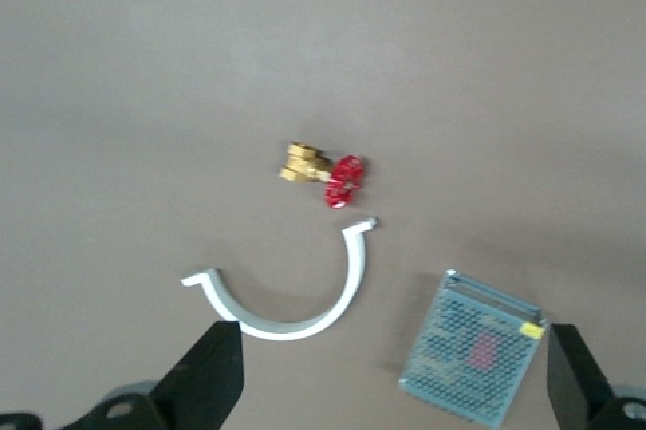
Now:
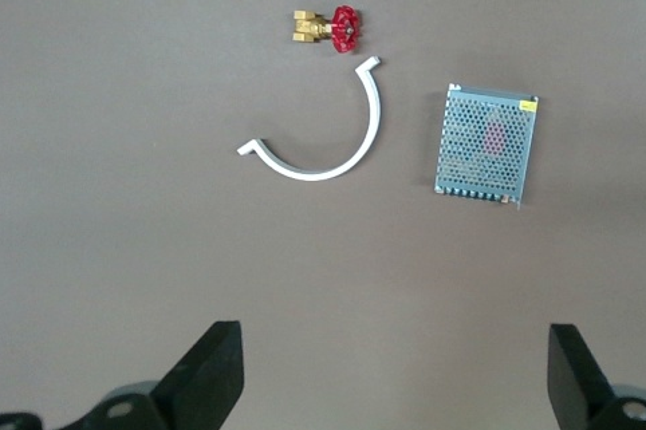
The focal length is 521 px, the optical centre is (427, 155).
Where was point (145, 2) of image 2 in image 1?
[123, 80]
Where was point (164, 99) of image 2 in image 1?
[115, 194]
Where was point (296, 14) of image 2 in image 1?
[293, 148]
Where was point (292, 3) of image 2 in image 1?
[291, 129]
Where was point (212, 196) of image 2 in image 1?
[141, 316]
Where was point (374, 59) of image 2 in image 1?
[369, 223]
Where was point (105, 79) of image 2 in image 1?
[53, 153]
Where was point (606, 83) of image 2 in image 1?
[628, 316]
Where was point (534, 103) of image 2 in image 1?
[539, 329]
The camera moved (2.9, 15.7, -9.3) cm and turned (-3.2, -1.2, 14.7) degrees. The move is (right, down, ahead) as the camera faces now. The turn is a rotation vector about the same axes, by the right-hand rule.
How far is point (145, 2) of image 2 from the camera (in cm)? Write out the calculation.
Match in image 1: (123, 80)
Lens distortion: small
Corrected for the turn = (123, 80) rotated by (3.2, 1.2, -14.7) degrees = (123, 130)
Disparity in y = 130 - 2 = 128 px
Pixels from centre = 130 - 155 = -25 px
Depth = (focal length * move down - pixels from centre * move ahead) / disparity = (521 * 15.7 - (-25) * (-9.3)) / 128 = (8179.7 - 232.5) / 128 = 7947.2 / 128 = 62.1 cm
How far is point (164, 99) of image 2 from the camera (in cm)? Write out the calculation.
Match in image 1: (115, 194)
Lens distortion: small
Corrected for the turn = (115, 194) rotated by (3.2, 1.2, -14.7) degrees = (148, 240)
Disparity in y = 240 - 99 = 141 px
Pixels from centre = 240 - 155 = 85 px
Depth = (focal length * move down - pixels from centre * move ahead) / disparity = (521 * 15.7 - 85 * (-9.3)) / 141 = (8179.7 - (-790.5)) / 141 = 8970.2 / 141 = 63.6 cm
